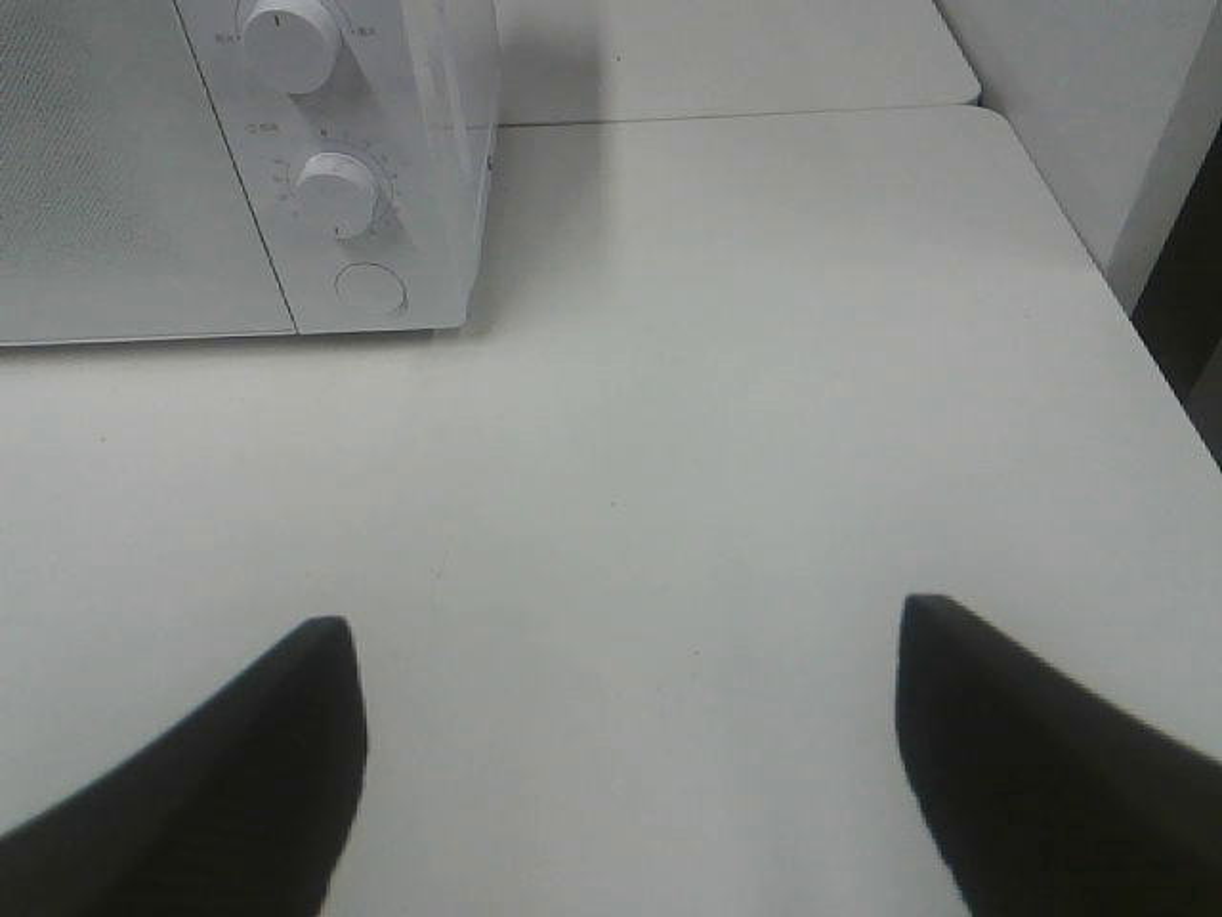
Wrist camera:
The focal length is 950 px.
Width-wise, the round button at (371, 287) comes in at 3.4 cm.
